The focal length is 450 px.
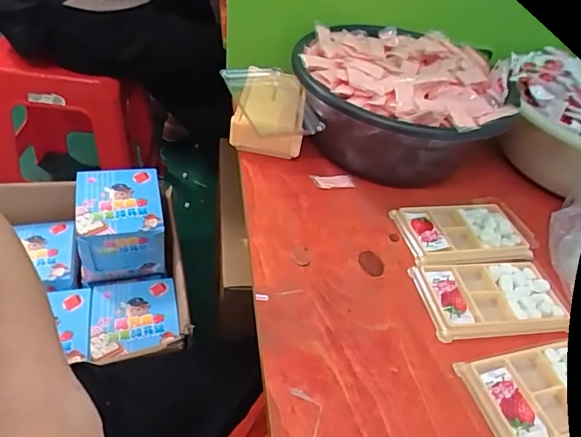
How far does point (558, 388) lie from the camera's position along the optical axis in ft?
1.19

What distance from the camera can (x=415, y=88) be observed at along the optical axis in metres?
0.49

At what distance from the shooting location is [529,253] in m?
0.47

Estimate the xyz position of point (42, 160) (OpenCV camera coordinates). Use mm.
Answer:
(-779, -181, 1419)

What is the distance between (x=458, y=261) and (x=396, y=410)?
177 millimetres

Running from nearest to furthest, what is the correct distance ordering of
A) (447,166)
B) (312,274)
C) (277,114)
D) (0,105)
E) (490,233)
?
(312,274)
(490,233)
(447,166)
(277,114)
(0,105)

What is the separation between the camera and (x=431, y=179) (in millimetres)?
527

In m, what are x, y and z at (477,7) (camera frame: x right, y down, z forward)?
(0.198, -0.224, 0.480)

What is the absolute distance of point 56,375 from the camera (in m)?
0.21

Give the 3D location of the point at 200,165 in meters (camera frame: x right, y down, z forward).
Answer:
(-0.292, -0.174, 1.472)

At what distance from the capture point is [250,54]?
0.67 meters

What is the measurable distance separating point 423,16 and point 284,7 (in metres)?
0.15

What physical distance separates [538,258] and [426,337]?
178 mm

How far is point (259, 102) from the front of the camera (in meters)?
0.61

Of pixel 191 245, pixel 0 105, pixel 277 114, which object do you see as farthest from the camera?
pixel 191 245

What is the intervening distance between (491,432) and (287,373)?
154mm

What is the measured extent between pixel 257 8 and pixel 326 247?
282 mm

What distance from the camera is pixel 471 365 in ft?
1.18

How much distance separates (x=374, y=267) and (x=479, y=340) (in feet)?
0.36

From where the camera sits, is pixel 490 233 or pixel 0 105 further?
pixel 0 105

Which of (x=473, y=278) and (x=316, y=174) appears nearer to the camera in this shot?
(x=473, y=278)

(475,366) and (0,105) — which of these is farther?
(0,105)

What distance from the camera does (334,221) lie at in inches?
18.76
